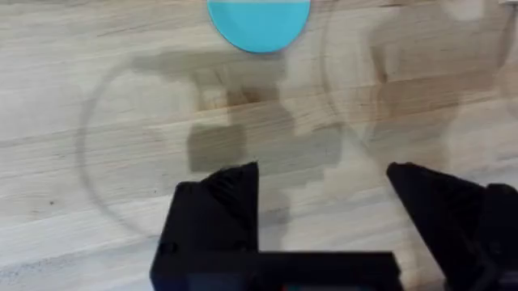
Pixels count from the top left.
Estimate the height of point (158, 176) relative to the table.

Approx. 0 millimeters

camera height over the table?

Approx. 347 millimeters

